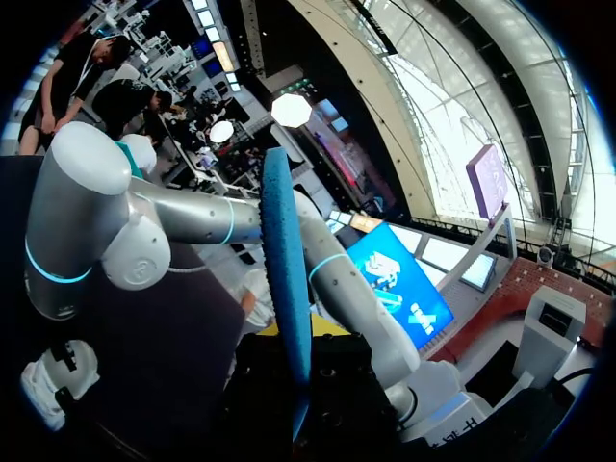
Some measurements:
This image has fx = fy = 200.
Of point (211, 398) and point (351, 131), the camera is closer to point (211, 398).
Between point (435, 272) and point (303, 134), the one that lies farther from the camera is point (303, 134).
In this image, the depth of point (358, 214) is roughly 6.4 m.
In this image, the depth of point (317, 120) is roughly 5.6 m.
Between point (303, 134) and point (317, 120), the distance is 0.6 m.
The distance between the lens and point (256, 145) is 5.7 m.
